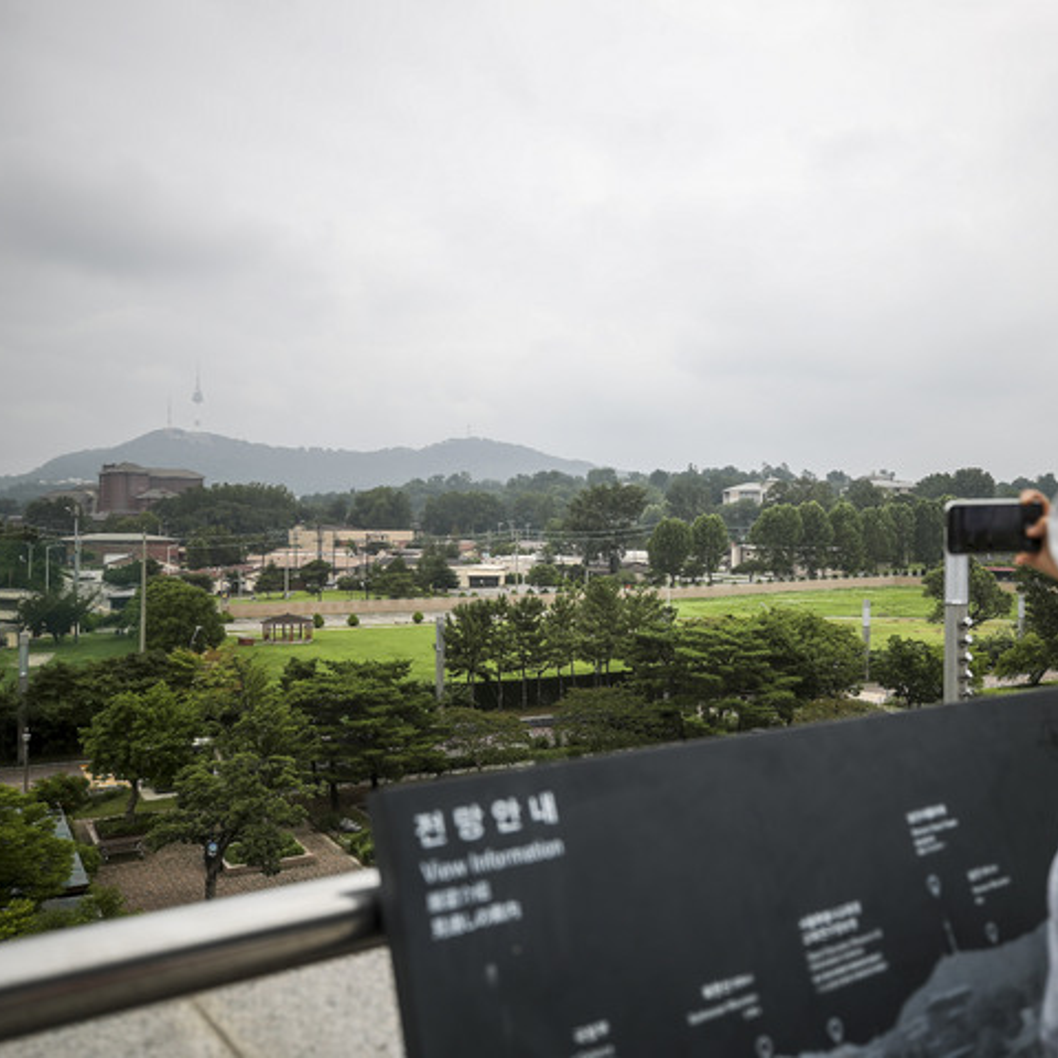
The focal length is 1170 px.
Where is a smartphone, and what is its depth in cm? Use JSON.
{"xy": [990, 525], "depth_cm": 186.8}
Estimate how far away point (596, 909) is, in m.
1.33
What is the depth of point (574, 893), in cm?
132.5
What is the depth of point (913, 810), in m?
1.61
